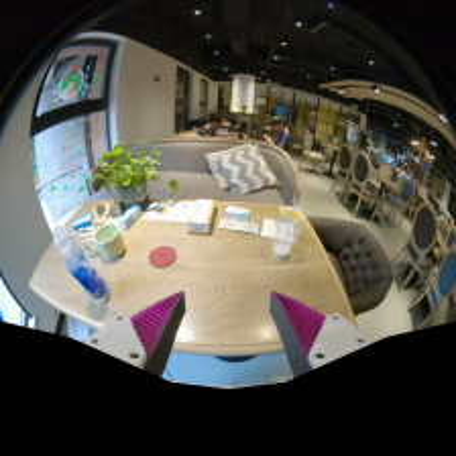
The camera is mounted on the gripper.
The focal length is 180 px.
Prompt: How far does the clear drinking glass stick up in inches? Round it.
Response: Roughly 5 inches.

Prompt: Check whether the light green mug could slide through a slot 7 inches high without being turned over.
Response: Yes.

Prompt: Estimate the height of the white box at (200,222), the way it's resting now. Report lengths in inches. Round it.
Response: Roughly 2 inches.

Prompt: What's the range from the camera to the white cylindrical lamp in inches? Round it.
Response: Roughly 155 inches.

